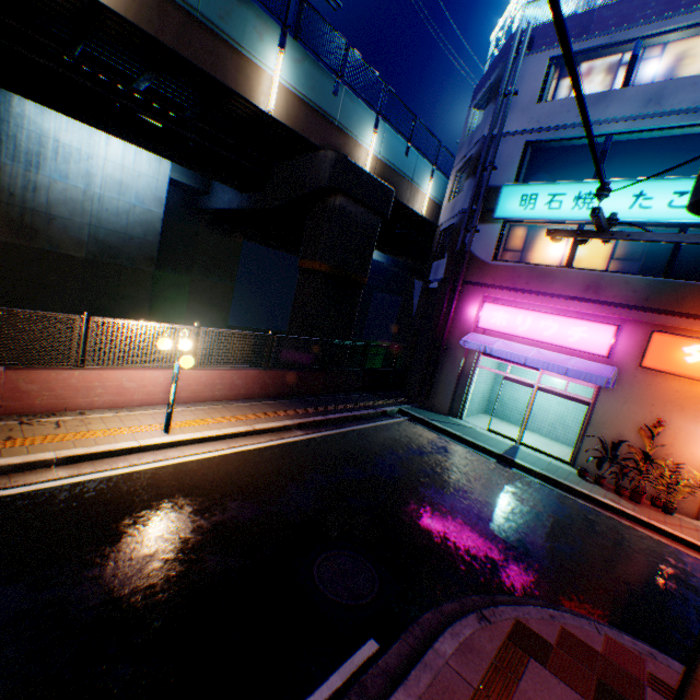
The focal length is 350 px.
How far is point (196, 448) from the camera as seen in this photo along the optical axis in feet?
26.5

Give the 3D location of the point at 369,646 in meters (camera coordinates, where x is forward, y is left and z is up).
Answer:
(4.39, -0.24, -3.73)

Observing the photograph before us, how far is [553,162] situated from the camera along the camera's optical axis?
44.2 feet

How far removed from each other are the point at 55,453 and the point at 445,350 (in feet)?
43.4

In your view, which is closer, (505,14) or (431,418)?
(431,418)

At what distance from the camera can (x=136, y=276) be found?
18000 mm

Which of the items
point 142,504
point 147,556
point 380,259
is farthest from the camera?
point 380,259

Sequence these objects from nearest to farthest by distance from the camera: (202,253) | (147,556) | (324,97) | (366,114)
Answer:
1. (147,556)
2. (324,97)
3. (366,114)
4. (202,253)

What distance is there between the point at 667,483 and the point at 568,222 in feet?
29.7

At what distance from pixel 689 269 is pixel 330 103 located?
1346 cm

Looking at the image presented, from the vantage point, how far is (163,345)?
25.4 ft

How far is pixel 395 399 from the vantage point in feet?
52.1

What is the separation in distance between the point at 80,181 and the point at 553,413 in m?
23.3

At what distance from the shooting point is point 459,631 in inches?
184

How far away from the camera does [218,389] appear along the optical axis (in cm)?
1052

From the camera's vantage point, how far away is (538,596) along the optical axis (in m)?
5.96

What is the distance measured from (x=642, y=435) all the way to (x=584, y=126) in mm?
12045

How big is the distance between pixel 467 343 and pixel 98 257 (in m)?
17.4

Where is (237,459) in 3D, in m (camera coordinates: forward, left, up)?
(8.05, 2.58, -2.53)

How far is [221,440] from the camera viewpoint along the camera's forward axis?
873cm

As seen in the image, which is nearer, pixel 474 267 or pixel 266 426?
pixel 266 426

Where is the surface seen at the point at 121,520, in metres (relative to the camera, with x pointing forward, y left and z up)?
(5.48, 3.57, -2.67)

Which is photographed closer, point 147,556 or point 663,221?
point 147,556
